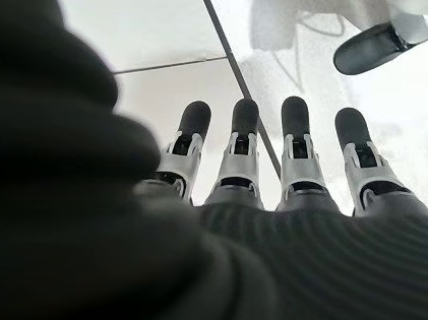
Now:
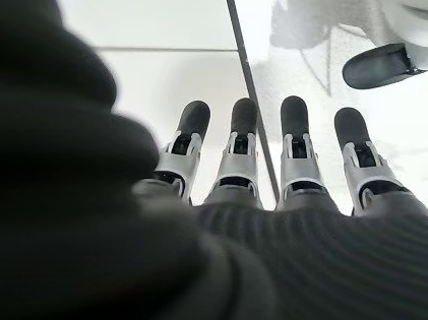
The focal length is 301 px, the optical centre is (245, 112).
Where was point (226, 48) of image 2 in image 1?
[215, 56]
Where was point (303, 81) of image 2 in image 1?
[295, 76]
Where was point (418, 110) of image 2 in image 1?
[413, 85]
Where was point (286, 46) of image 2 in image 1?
[272, 44]
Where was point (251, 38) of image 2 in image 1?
[236, 40]
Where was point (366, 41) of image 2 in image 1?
[351, 27]
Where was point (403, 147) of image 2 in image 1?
[404, 125]
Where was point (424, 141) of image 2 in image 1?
[424, 115]
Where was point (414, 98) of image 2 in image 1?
[407, 74]
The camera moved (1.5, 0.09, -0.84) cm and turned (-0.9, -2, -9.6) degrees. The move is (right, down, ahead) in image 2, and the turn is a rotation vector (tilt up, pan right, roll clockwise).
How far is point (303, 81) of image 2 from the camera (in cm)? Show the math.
Match in image 1: (295, 76)
Lens distortion: small
Corrected for the turn = (295, 76) rotated by (0.9, 2, 9.6) degrees = (312, 81)
Shift in x = 312 - 303 = 9 px, too small to triangulate
Depth: about 57.5 cm
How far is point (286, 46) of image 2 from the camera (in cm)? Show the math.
Match in image 1: (272, 44)
Lens distortion: small
Corrected for the turn = (272, 44) rotated by (0.9, 2, 9.6) degrees = (294, 45)
Shift in x = 294 - 286 = 8 px, too small to triangulate
Depth: about 57.5 cm
